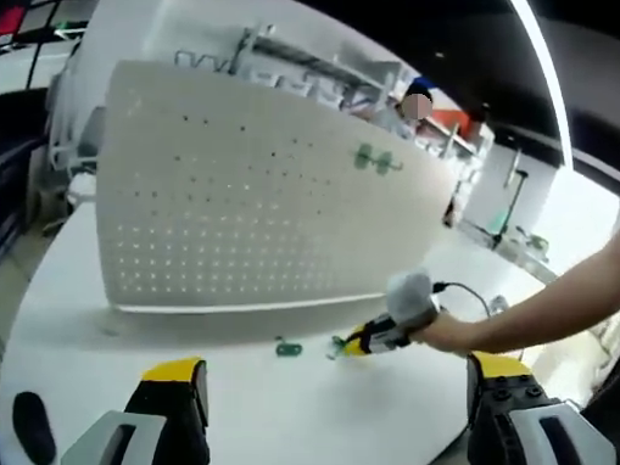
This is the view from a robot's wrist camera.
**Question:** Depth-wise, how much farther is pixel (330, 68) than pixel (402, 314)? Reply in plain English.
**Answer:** Pixel (330, 68) sits 201.8cm further back.

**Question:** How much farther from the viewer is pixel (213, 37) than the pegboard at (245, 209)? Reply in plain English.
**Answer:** It's 156.5cm farther away.

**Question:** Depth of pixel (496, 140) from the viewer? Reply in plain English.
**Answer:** Roughly 410.3cm.

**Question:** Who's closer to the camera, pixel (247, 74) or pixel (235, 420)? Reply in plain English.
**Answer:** Pretty sure it's pixel (235, 420).

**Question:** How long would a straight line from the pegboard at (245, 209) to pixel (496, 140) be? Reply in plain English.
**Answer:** Roughly 573.8cm in a straight line.

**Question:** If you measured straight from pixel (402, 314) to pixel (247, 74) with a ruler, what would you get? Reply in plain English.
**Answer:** It comes to 212.6cm.

